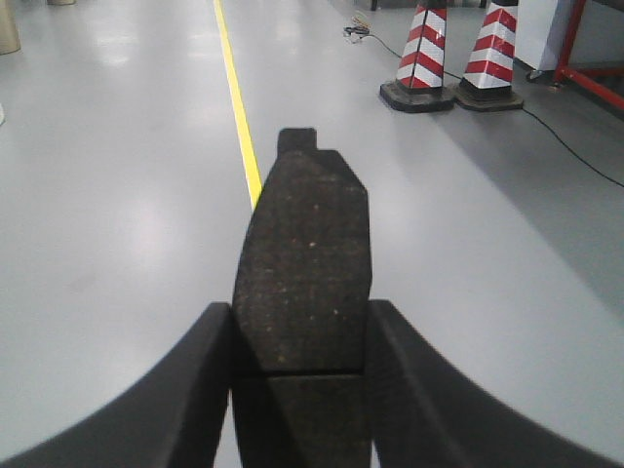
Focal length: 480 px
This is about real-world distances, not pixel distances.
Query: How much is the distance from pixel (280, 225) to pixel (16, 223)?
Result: around 1.94 m
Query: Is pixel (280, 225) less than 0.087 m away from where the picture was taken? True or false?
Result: false
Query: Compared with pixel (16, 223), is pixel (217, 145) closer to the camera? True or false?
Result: false
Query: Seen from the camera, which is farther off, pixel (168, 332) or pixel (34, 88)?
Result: pixel (34, 88)
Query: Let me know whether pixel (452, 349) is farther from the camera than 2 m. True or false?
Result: false
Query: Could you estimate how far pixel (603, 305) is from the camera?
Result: around 1.49 m
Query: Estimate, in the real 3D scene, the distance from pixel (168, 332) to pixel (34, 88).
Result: around 2.15 m
